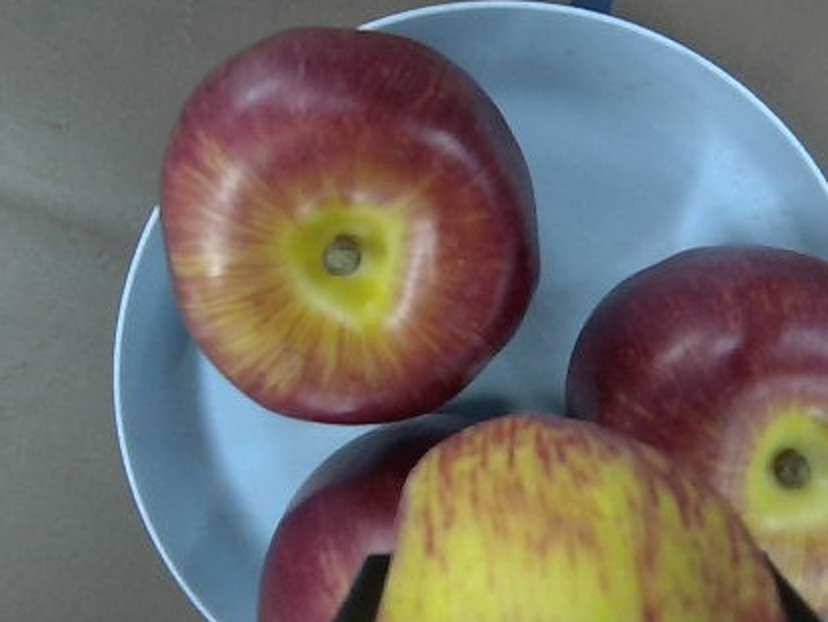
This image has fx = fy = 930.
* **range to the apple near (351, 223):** 7in.
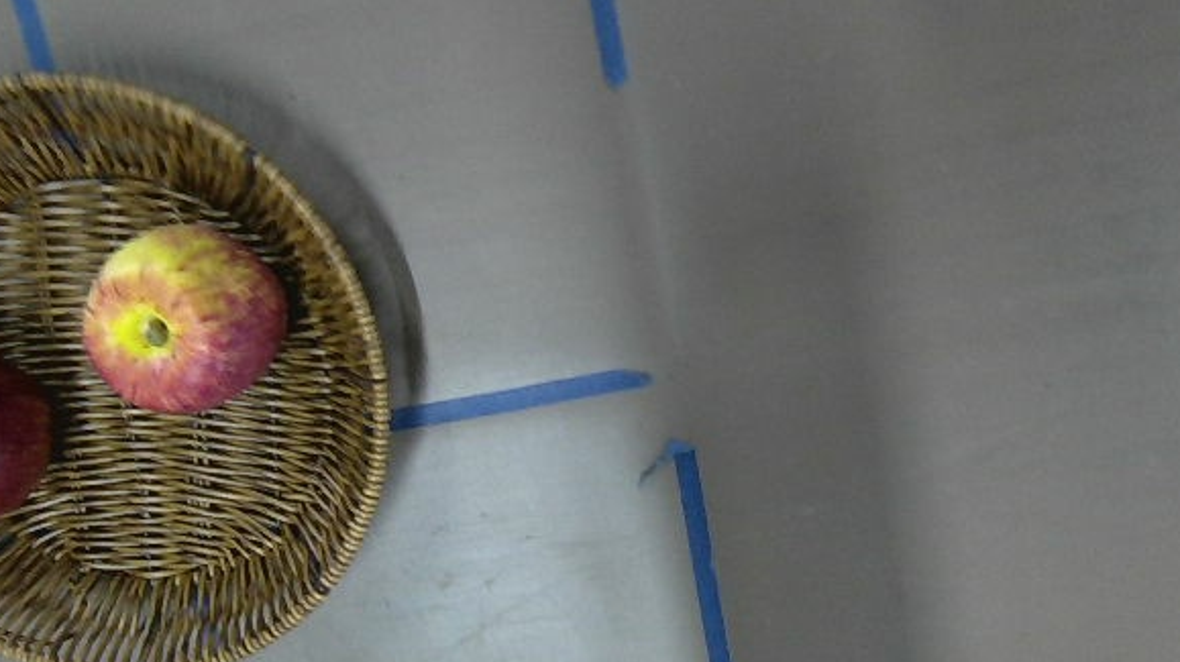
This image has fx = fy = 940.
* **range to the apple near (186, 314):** 14in.
